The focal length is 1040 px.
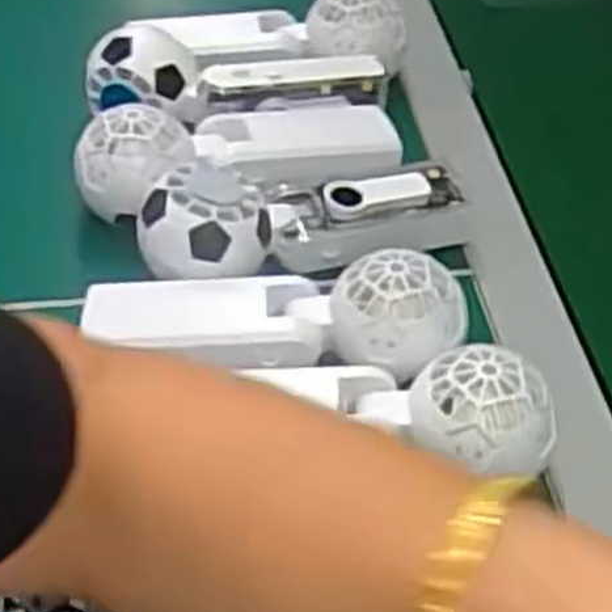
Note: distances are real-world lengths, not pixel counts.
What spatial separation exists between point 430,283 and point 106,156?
0.184m

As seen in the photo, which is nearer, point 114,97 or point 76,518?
point 76,518

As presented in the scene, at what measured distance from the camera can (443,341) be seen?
458mm

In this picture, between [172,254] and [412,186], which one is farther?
[412,186]

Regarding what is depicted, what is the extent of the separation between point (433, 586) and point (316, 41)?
0.478m

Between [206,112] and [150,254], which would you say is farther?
[206,112]

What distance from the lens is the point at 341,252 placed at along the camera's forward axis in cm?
52.4

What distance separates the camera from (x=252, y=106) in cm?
57.6

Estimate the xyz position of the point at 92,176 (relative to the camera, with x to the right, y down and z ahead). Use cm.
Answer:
(-10.9, -6.6, 53.8)

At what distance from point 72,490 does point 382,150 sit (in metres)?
0.331

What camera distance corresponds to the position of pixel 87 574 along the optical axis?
0.292m

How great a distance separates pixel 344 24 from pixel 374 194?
0.151 meters

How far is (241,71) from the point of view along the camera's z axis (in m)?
0.580

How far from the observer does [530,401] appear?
41.9 centimetres

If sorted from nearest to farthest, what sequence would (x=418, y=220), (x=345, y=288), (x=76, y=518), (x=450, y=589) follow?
(x=450, y=589) → (x=76, y=518) → (x=345, y=288) → (x=418, y=220)

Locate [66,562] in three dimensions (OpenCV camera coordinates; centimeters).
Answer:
(-6.7, 7.2, 29.1)

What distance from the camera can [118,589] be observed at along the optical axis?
290mm

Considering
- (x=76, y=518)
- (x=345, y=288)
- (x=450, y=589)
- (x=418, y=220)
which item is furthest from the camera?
(x=418, y=220)

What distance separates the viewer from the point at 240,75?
580 mm

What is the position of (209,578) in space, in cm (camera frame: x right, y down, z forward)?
(-2.5, 7.0, 26.8)

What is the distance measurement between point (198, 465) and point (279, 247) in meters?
0.267

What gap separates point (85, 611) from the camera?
38.9cm

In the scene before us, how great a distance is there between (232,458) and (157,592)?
0.048 m
